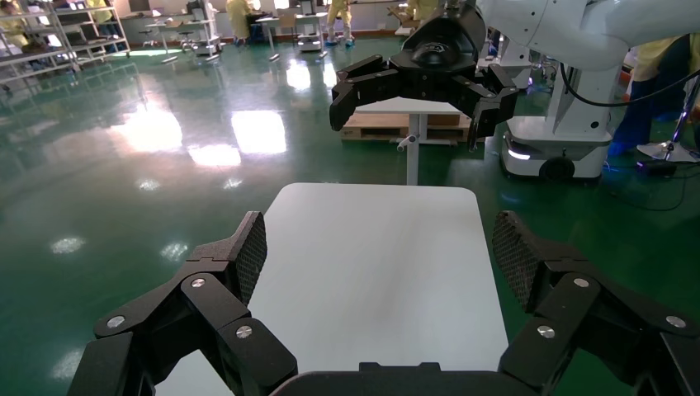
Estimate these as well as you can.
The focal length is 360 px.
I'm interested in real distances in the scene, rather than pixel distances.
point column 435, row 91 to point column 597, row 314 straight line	26.6 cm
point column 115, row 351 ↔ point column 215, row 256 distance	4.4 cm
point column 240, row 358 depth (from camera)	8.0 cm
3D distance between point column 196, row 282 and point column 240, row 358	3.6 cm
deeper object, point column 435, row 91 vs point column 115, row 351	point column 435, row 91
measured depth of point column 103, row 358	8.1 cm
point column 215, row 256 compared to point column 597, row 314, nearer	point column 597, row 314
